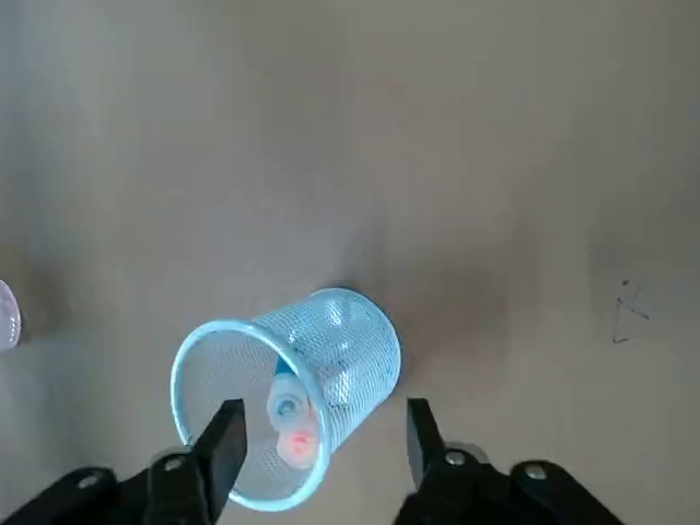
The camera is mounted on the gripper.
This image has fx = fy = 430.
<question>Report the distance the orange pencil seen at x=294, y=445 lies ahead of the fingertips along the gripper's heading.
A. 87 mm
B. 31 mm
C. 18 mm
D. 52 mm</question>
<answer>B.</answer>
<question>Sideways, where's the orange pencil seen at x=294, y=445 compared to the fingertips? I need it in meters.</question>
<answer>0.017 m to the left</answer>
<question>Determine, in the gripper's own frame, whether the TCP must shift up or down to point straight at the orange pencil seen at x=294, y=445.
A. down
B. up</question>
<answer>A.</answer>
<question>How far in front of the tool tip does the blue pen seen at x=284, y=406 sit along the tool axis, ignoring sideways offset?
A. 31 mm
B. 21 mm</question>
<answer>A.</answer>
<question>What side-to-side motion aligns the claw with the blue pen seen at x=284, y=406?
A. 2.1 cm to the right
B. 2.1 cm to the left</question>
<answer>B.</answer>
